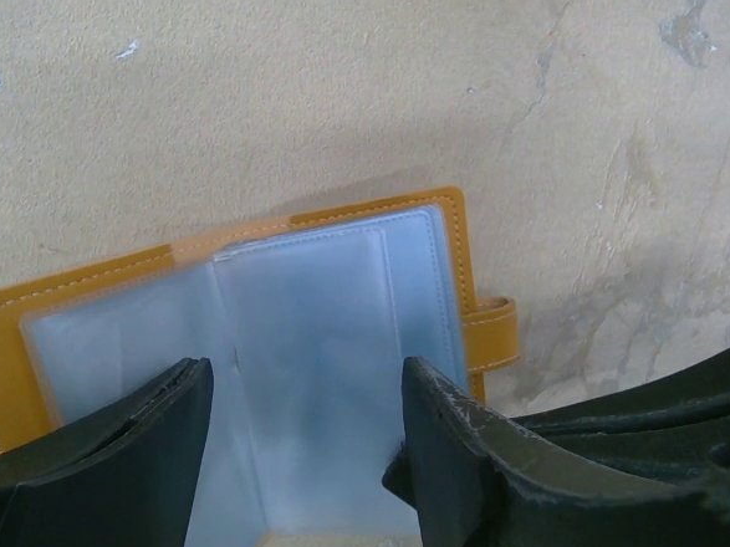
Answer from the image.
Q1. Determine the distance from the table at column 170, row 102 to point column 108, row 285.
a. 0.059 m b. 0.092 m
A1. a

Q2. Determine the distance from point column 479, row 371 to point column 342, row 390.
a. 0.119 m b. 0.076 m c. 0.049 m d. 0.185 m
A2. c

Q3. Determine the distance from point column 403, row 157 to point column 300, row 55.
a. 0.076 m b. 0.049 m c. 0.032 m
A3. b

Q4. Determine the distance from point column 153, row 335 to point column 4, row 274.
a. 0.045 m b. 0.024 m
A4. a

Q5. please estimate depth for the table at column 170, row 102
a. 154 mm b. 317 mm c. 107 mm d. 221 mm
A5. a

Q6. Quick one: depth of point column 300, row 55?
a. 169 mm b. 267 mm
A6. a

